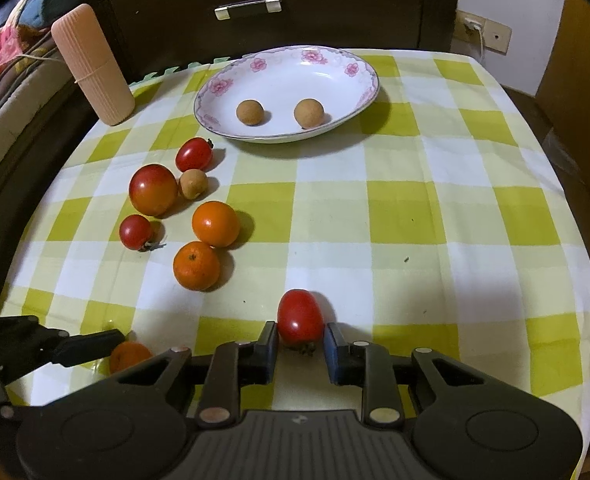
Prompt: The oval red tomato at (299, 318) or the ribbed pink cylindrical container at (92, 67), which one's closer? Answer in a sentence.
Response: In this photo, of the ribbed pink cylindrical container at (92, 67) and the oval red tomato at (299, 318), the one closer to the camera is the oval red tomato.

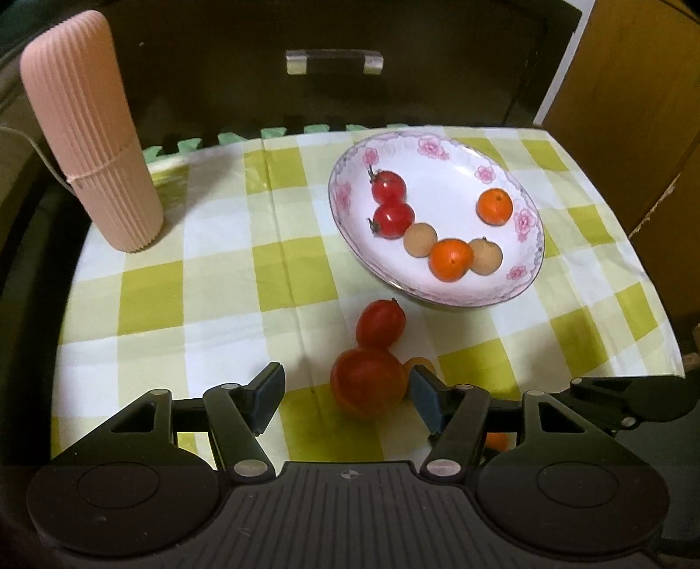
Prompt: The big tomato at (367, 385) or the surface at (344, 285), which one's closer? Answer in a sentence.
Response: In this photo, of the surface at (344, 285) and the big tomato at (367, 385), the one closer to the camera is the big tomato at (367, 385).

